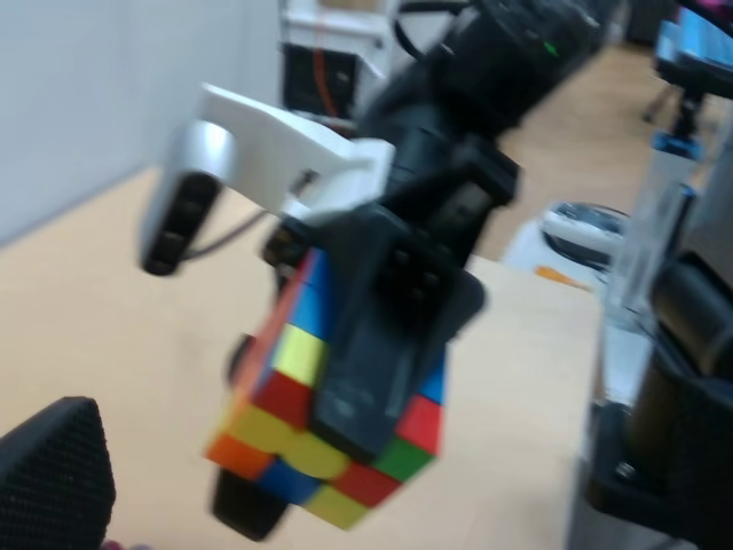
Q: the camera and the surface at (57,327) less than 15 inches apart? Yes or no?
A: no
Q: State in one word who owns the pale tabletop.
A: Unknown
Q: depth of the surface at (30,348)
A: The depth is 22.7 inches.
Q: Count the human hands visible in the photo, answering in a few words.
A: No human hands
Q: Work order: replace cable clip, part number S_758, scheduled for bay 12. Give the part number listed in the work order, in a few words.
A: S_758
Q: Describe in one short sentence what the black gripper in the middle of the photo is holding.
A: It is holding a multicoloured puzzle cube.
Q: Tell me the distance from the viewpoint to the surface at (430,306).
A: Looks like 8.4 inches.
